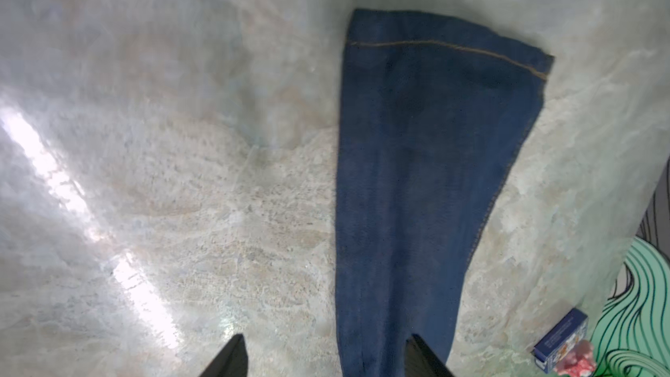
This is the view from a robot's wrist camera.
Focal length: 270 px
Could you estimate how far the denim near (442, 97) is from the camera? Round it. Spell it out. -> Sixteen centimetres
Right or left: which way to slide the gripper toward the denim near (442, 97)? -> Right
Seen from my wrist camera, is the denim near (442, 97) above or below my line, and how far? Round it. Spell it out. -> Up by six centimetres
